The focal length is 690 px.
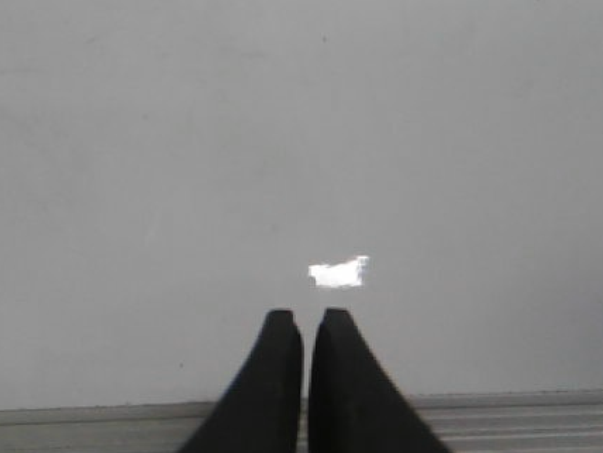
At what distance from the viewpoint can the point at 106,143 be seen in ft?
0.560

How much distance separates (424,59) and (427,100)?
0.035 feet

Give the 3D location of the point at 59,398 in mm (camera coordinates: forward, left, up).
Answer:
(163, 54, -38)

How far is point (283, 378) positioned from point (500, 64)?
0.120m

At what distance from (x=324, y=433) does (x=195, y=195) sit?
3.54 inches

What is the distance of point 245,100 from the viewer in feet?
0.568

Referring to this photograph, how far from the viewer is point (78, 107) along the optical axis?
0.561 feet

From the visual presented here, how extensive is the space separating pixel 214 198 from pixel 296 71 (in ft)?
0.126

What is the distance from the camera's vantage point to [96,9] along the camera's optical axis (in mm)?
172

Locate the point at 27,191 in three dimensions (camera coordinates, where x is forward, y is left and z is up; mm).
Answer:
(169, 66, 9)

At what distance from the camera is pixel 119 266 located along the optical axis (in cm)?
16.8

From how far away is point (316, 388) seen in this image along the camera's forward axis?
102 millimetres

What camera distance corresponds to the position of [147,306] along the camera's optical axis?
0.167 metres

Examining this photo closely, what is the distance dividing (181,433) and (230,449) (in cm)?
8.9

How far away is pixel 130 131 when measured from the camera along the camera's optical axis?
171 millimetres

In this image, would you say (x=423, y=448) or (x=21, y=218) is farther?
(x=21, y=218)

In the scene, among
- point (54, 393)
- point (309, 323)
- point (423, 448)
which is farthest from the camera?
point (54, 393)

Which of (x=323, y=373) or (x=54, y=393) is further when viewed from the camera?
(x=54, y=393)

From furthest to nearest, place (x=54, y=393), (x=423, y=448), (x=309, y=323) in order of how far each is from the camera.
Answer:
1. (x=54, y=393)
2. (x=309, y=323)
3. (x=423, y=448)

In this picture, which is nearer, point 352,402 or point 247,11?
point 352,402

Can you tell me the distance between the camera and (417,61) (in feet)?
0.580

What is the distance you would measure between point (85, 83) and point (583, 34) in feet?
0.424

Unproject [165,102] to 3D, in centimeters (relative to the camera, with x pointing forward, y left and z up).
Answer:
(17.2, 3.4, 3.1)
